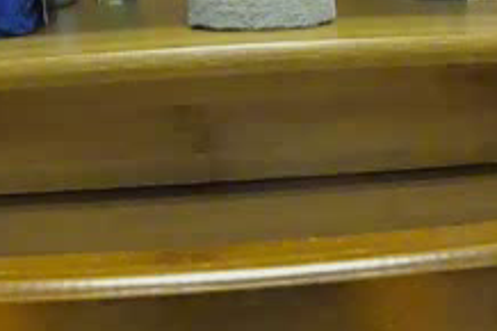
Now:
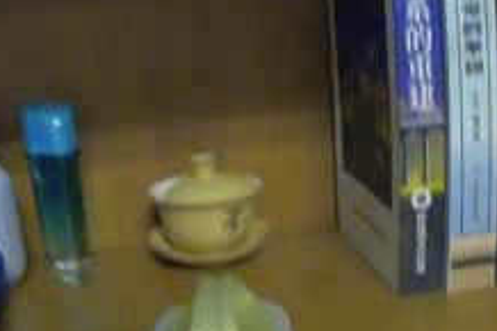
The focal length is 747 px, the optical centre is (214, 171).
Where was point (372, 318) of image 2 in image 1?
[396, 6]
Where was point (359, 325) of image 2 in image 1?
[384, 7]
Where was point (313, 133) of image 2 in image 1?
out of view
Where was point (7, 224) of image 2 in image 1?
out of view
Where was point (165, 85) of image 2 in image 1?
out of view
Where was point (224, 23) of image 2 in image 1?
out of view
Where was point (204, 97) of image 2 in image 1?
out of view
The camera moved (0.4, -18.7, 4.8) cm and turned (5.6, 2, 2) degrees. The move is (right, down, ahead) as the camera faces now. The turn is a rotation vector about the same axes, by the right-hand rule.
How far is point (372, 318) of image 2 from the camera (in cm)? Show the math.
In image 1: (396, 6)
Lens distortion: too large to triangulate
Estimated depth ~ 44.6 cm
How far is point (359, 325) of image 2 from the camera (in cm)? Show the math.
In image 1: (384, 7)
Lens distortion: too large to triangulate
Estimated depth ~ 43.7 cm
